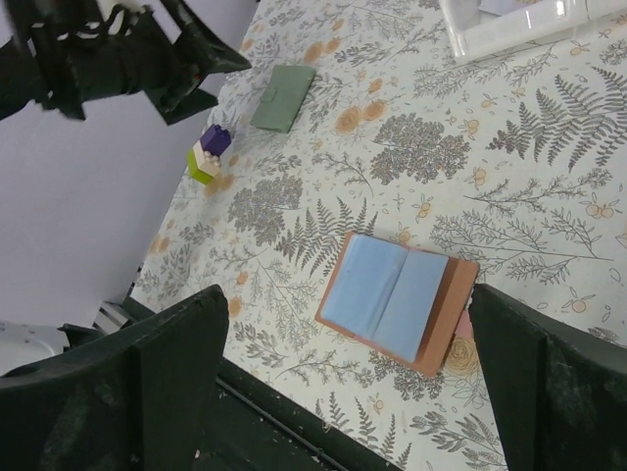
Question: How far is the point at (47,332) away from the point at (463,188)?
A) 49.0 cm
B) 103.7 cm
Answer: A)

Question: does the point at (463,188) sit further than 17 cm away from the lens
A) No
B) Yes
Answer: B)

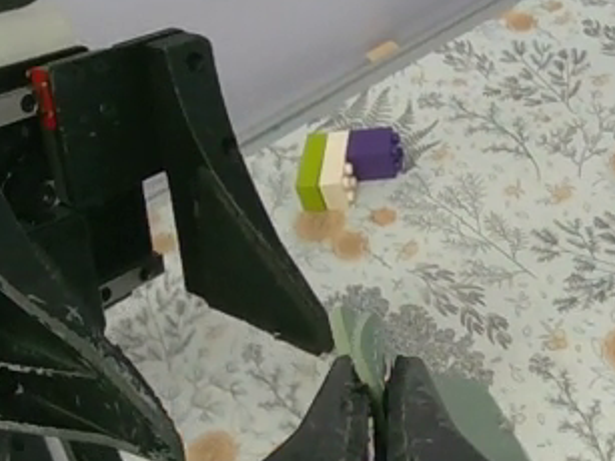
Question: How far is the point at (391,171) away from the point at (83,401)?
A) 50.3 cm
B) 93.3 cm
C) 320.8 cm
D) 173.0 cm
Answer: A)

Question: does the point at (77,197) sit further than 50 cm away from the lens
A) Yes
B) No
Answer: B)

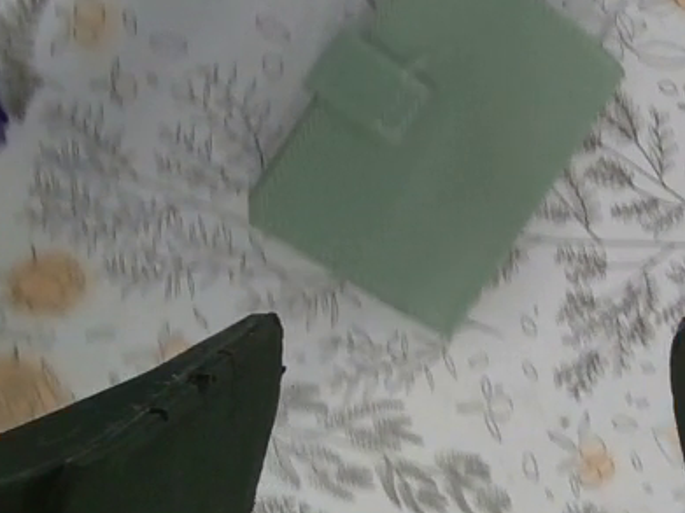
Question: How far is the point at (105,219) away from the point at (310,331)?
A) 29.2 cm
B) 7.2 cm
C) 58.9 cm
D) 14.5 cm
Answer: B)

Question: does the point at (449,491) sit further than 39 cm away from the lens
A) Yes
B) No
Answer: B)

